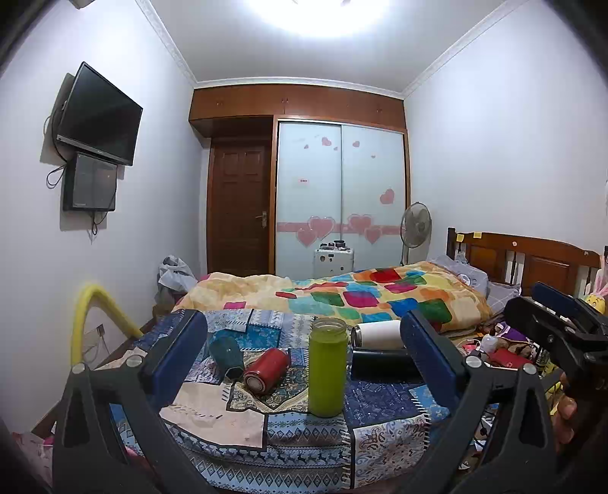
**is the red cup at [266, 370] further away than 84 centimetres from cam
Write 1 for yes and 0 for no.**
0

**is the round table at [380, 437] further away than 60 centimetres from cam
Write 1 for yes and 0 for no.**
0

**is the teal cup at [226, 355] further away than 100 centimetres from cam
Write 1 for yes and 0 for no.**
0

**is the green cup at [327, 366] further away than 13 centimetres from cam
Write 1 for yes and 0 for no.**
1

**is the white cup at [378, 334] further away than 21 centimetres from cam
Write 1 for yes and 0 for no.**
1

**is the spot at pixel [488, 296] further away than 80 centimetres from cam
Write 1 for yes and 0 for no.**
1

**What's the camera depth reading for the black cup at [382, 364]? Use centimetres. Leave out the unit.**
42.7

